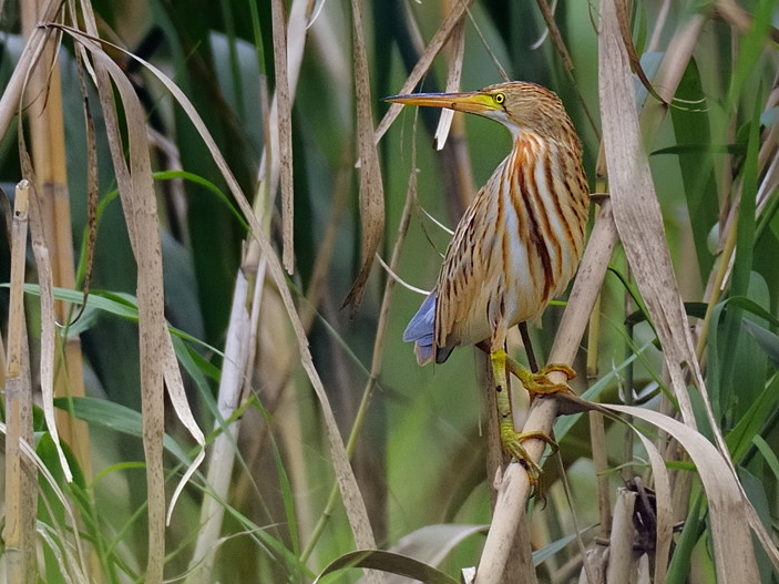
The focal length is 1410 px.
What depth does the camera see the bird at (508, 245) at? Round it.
28 inches

